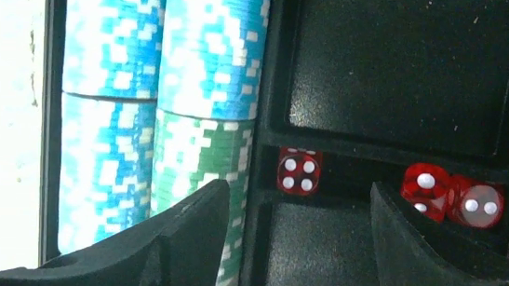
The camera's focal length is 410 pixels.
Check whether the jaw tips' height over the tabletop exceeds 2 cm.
Yes

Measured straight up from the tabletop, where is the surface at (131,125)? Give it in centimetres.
~3.5 cm

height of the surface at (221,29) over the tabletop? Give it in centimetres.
~4.0 cm

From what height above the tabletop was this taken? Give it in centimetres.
~17.7 cm

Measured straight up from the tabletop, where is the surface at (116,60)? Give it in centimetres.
~4.0 cm

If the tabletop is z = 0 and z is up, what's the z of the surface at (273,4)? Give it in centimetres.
~2.0 cm

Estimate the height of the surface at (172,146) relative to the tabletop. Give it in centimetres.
~4.2 cm

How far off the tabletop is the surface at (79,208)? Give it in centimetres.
~4.3 cm

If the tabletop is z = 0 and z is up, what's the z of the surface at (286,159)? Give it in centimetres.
~2.1 cm

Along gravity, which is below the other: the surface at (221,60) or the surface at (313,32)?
The surface at (313,32)

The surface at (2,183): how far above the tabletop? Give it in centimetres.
~0.0 cm

